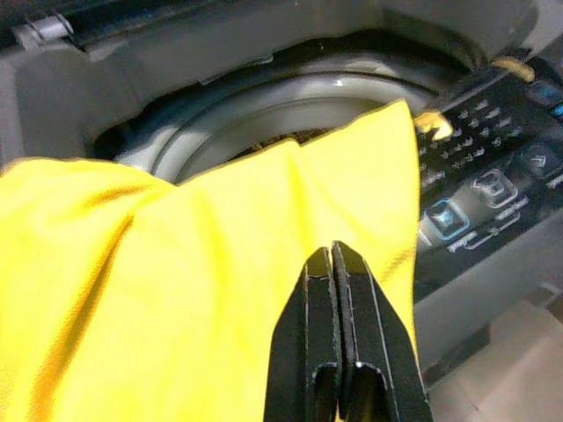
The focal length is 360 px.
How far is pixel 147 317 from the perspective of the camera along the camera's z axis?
0.129m

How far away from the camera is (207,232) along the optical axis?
143 mm

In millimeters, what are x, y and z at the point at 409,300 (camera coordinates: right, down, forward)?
(44, 32, 126)

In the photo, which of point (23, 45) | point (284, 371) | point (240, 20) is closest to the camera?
point (284, 371)

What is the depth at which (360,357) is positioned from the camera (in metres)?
0.069

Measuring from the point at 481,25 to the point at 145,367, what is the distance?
41.0cm

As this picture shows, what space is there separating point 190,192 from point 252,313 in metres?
0.061

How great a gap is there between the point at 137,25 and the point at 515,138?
0.359 m

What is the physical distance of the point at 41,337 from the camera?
12.1cm

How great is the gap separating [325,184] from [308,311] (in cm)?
8.2

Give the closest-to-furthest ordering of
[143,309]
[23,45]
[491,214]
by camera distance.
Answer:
[143,309] < [491,214] < [23,45]

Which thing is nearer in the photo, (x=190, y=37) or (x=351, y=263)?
(x=351, y=263)

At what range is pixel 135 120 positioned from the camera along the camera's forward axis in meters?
0.429

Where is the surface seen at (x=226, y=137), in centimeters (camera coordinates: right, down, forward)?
(-8.3, -10.3, 50.6)

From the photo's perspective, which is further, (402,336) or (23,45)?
(23,45)

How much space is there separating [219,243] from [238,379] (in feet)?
0.163

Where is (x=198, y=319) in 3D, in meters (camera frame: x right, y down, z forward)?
(-0.030, 0.038, 0.123)

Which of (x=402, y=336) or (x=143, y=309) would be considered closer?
(x=402, y=336)

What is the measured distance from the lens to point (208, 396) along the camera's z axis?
111mm

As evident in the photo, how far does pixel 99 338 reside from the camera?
0.412ft

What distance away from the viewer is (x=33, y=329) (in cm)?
12.3

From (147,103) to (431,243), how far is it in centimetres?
36.5

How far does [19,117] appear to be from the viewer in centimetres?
24.3
